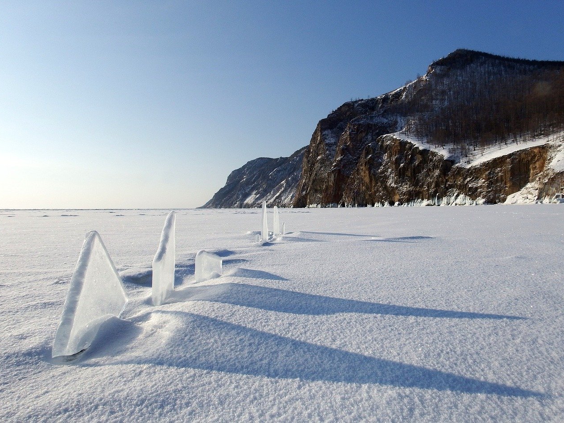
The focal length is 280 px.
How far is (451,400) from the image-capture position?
0.75 m

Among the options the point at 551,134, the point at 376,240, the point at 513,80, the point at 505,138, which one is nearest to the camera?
the point at 376,240

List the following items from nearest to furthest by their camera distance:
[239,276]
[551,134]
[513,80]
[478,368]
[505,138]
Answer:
[478,368] → [239,276] → [551,134] → [505,138] → [513,80]

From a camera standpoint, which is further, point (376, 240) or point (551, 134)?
point (551, 134)

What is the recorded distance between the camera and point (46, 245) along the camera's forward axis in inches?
162

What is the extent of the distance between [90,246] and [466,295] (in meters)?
1.95

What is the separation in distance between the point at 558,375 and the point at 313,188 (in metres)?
63.7

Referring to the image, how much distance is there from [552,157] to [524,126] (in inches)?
810

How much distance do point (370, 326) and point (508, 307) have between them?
73cm

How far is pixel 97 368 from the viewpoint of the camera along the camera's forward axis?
935 mm

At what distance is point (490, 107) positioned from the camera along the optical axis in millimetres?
53461

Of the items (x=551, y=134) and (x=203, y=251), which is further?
(x=551, y=134)

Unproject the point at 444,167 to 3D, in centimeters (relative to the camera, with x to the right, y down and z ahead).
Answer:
(2316, -630, 3962)

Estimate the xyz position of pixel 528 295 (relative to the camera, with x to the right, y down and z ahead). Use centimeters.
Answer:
(131, 45, 148)

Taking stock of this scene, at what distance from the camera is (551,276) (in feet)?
5.92

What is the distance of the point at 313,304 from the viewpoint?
4.72 ft

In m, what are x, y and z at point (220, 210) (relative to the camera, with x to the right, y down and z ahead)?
(-7.62, -0.07, 34.15)

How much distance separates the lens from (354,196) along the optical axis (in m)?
52.8

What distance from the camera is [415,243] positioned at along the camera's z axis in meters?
3.39

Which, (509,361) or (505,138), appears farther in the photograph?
(505,138)

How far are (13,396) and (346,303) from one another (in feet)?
4.19

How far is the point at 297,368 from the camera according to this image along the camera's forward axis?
0.88m

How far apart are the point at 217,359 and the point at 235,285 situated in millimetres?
768
